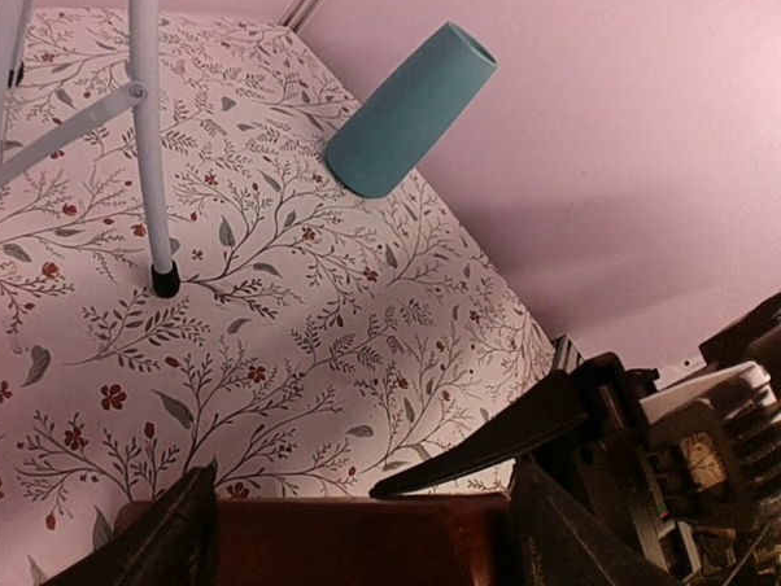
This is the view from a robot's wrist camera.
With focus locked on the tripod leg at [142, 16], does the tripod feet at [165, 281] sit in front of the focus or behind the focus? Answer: Behind the focus
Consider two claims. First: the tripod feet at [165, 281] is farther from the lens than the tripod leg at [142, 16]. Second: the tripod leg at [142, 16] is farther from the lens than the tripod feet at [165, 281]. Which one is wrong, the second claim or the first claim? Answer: The second claim
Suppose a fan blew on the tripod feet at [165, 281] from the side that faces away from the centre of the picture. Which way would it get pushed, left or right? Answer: Right
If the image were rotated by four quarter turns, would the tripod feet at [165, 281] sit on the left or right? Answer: Left
